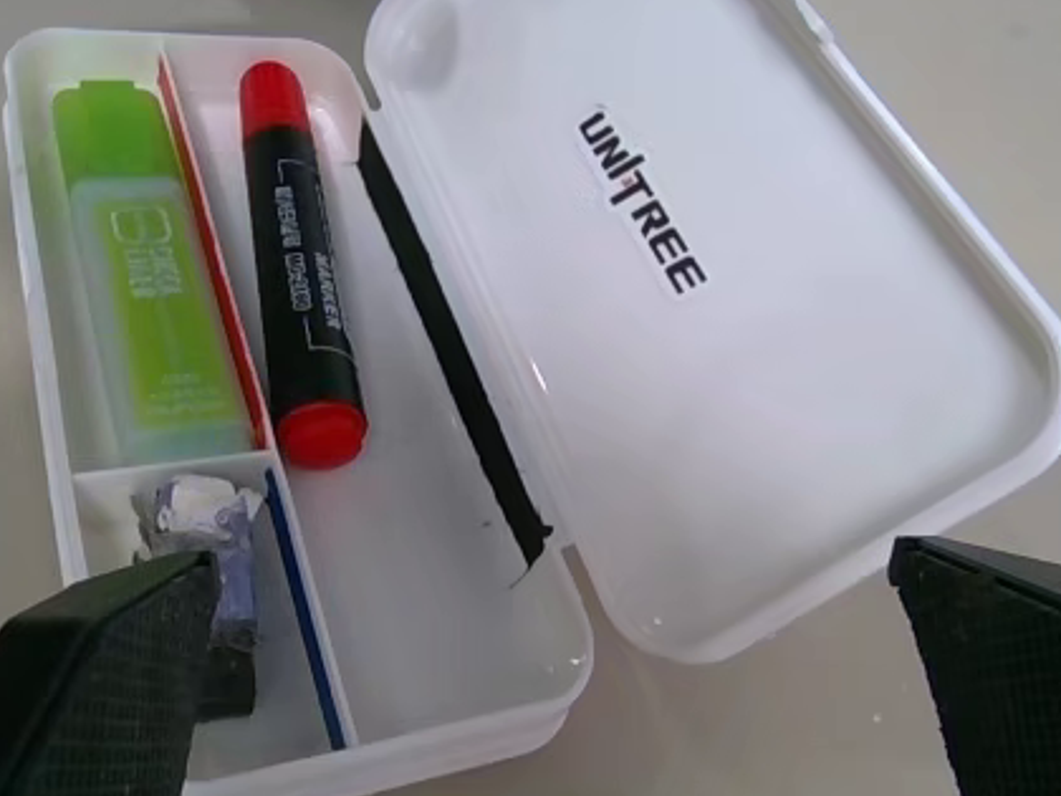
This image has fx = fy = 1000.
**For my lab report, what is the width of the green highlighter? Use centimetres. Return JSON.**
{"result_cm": 2.4}

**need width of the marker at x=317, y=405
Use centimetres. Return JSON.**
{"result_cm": 1.6}

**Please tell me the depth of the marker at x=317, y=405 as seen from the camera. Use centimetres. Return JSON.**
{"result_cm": 19.4}

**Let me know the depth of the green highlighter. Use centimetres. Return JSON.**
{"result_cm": 19.2}

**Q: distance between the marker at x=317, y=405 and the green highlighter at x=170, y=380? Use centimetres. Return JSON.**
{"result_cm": 2.9}

